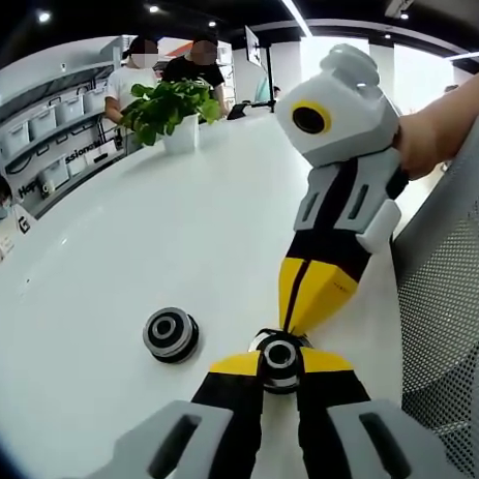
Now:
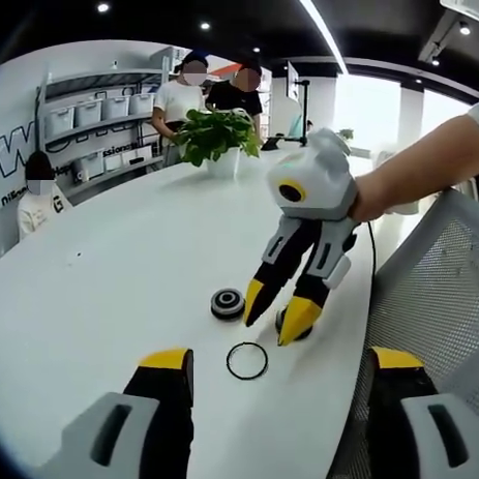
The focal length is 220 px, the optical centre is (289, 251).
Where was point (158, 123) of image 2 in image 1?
[113, 113]
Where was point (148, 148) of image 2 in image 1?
[111, 142]
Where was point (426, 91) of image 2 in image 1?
[396, 46]
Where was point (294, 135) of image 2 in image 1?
[261, 99]
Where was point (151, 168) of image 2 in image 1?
[115, 160]
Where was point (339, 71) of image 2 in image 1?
[302, 35]
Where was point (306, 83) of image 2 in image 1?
[268, 45]
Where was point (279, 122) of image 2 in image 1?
[244, 90]
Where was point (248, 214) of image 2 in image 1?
[207, 185]
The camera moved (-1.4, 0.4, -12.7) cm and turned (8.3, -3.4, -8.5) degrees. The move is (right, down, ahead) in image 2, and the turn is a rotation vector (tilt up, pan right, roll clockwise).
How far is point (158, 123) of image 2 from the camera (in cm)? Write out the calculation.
Same point in image 1: (113, 113)
Lens distortion: too large to triangulate
Depth by eye ≈ 111.5 cm
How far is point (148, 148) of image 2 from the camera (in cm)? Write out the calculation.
Same point in image 1: (111, 142)
Lens distortion: too large to triangulate
Depth by eye ≈ 204.7 cm
